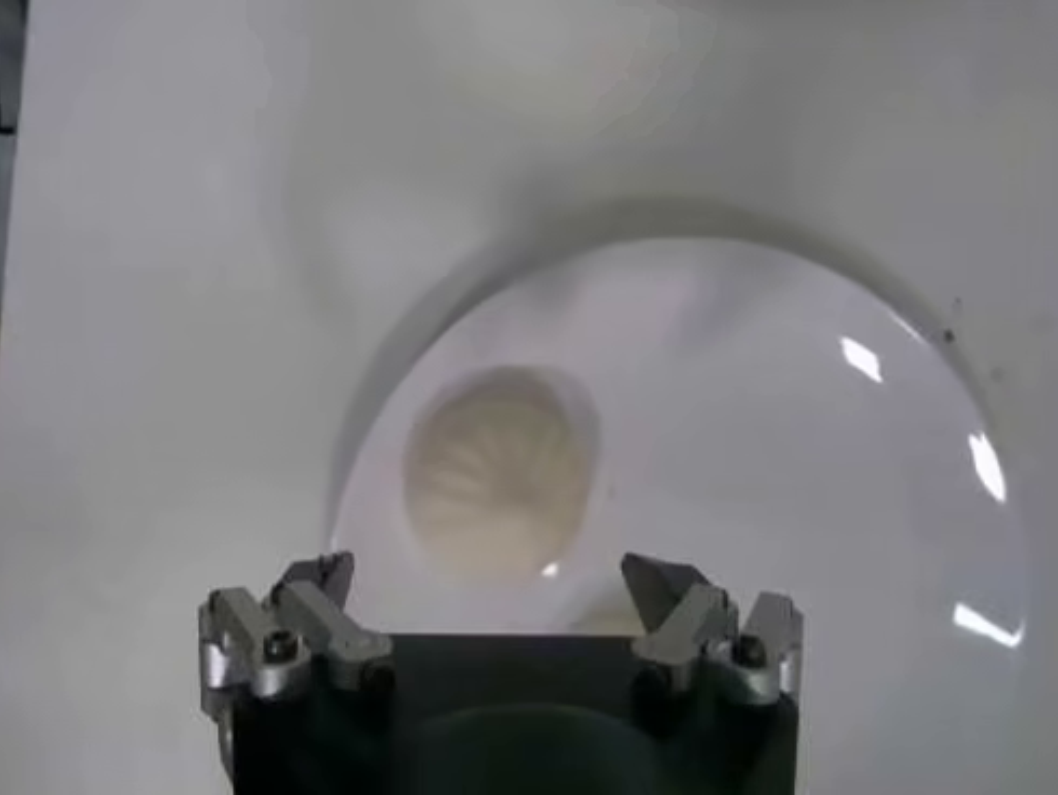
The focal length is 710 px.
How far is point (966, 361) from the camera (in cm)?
34.0
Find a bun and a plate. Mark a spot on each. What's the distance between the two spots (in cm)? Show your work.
Bun: at (499, 474), depth: about 32.0 cm
Plate: at (797, 435), depth: about 33.3 cm
Offset in the image plane: about 14.3 cm
Depth offset = 33.3 - 32.0 = 1.3 cm
Straight-line distance = sqrt(offset in the image plane^2 + depth offset^2) = sqrt(14.3^2 + 1.3^2) = 14.4 cm
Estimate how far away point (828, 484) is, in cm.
33.6
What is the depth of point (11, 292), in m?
0.319
